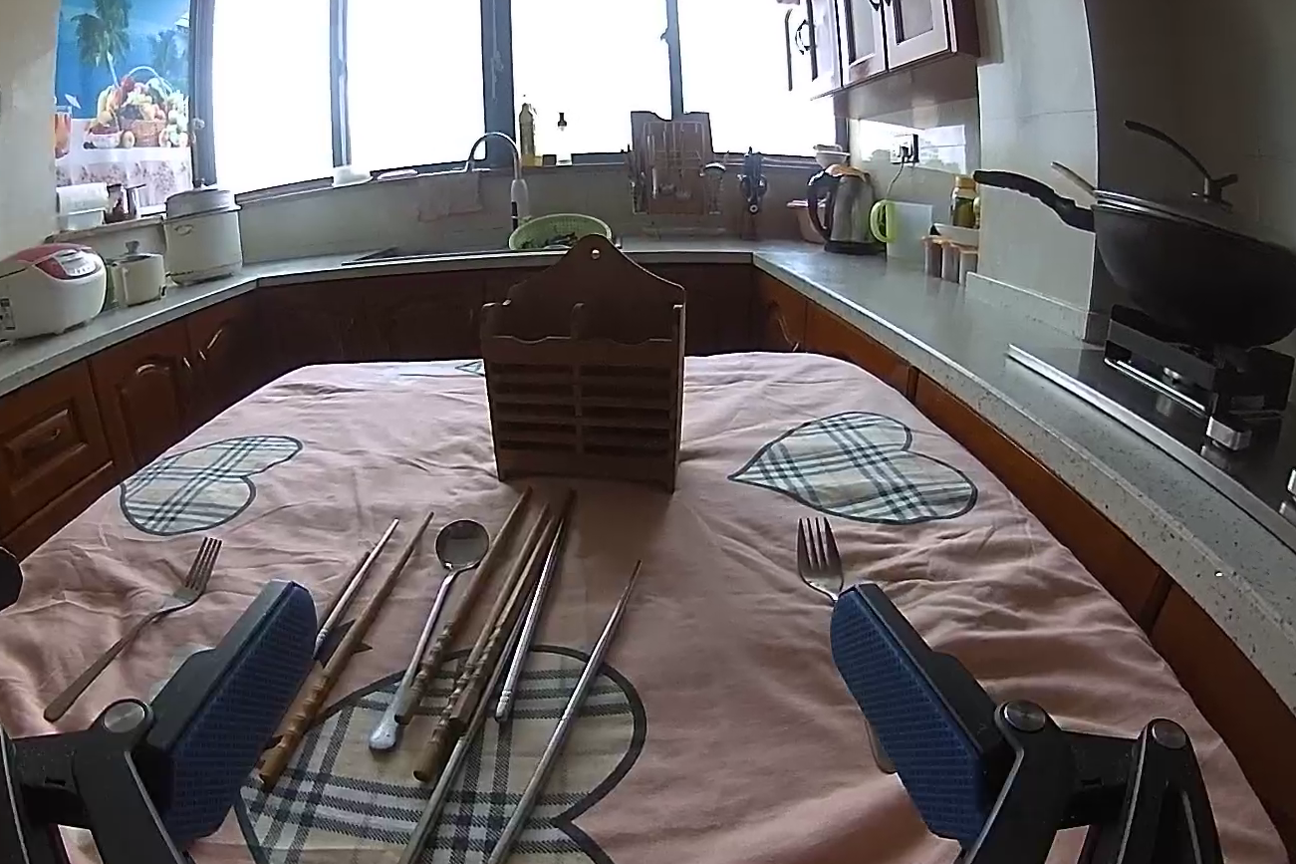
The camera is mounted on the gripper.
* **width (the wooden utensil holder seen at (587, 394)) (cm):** 14.0
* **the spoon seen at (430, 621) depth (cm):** 30.3
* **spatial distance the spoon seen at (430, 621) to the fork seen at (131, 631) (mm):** 199
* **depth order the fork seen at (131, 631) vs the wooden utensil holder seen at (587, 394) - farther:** wooden utensil holder
